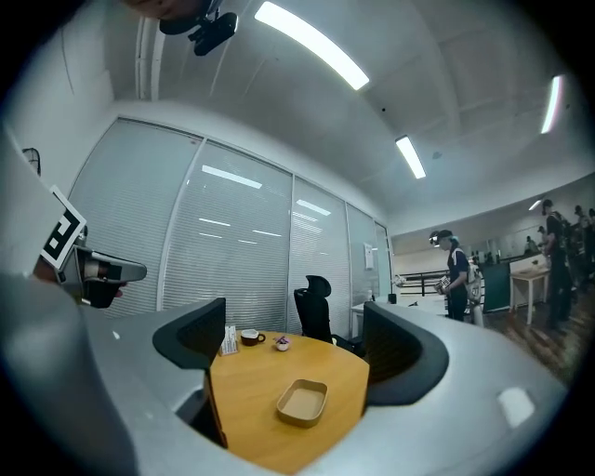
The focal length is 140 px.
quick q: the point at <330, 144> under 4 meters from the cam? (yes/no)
yes

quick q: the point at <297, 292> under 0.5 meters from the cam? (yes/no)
no

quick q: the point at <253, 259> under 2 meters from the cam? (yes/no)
yes

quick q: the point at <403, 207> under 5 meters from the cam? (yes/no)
yes

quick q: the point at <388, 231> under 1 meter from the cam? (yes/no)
no

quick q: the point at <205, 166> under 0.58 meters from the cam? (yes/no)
no

